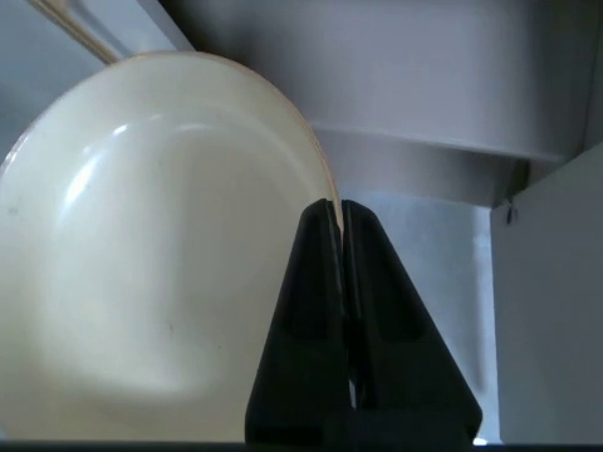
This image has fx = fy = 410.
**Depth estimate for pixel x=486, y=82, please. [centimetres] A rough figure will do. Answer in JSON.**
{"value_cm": 48}

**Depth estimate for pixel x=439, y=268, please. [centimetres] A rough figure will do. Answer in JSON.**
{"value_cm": 84}

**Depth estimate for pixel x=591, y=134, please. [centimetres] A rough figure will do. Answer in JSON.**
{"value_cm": 43}

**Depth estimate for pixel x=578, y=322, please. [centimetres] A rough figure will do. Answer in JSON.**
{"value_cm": 42}

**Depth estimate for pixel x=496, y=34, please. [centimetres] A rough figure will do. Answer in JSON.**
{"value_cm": 49}

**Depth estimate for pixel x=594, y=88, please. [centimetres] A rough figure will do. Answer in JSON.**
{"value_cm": 43}

